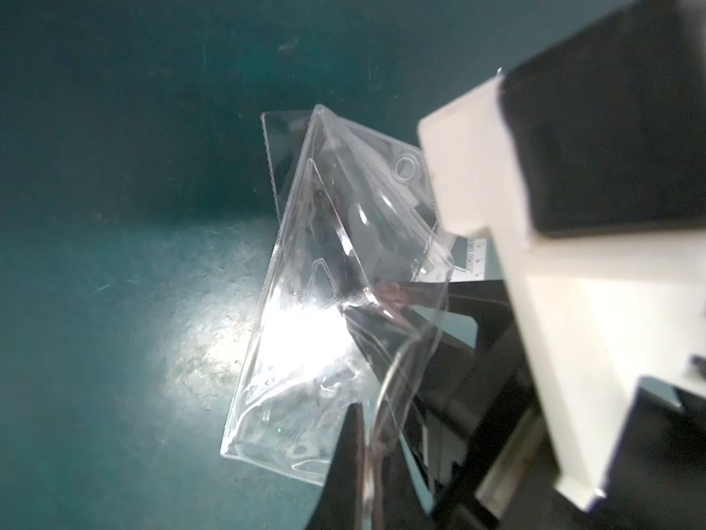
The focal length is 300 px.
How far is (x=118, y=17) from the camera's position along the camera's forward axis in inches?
3.72

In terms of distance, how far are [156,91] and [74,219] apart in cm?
5.1

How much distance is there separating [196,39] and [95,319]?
105 millimetres

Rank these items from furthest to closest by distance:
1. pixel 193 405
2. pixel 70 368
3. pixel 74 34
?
pixel 193 405, pixel 70 368, pixel 74 34

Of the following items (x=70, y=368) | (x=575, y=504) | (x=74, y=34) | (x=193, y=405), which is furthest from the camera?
(x=193, y=405)

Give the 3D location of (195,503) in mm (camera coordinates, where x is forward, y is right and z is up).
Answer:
(167, -85, -121)

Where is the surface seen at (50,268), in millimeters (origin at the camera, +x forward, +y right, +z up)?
(109, -107, -1)

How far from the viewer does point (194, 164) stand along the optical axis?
0.115 m

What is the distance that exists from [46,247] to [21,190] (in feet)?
0.061

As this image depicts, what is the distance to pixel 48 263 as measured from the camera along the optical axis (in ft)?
0.357

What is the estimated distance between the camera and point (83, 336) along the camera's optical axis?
0.120 meters

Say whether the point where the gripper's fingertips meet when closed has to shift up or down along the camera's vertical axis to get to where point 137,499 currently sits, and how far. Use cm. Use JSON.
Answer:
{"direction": "down", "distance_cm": 6.0}

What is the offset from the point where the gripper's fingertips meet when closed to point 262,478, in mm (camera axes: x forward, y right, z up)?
(83, -56, -69)

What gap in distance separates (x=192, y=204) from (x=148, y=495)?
0.140 m

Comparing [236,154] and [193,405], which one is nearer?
[236,154]

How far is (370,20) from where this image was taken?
4.77 inches

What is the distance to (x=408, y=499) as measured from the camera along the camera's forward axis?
0.062 meters

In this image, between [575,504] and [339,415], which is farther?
[339,415]

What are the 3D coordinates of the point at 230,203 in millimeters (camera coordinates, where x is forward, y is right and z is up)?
(124, -50, 24)

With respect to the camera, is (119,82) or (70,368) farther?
(70,368)

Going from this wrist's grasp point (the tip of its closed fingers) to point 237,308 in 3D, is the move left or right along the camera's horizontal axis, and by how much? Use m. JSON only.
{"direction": "left", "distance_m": 0.057}

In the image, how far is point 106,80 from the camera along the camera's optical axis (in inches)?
3.87

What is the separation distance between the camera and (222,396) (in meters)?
0.152

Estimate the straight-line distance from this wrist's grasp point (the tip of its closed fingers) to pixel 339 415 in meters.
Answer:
0.064

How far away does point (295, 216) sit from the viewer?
5.36 inches

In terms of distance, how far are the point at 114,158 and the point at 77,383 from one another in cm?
8.6

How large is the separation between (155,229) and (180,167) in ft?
0.081
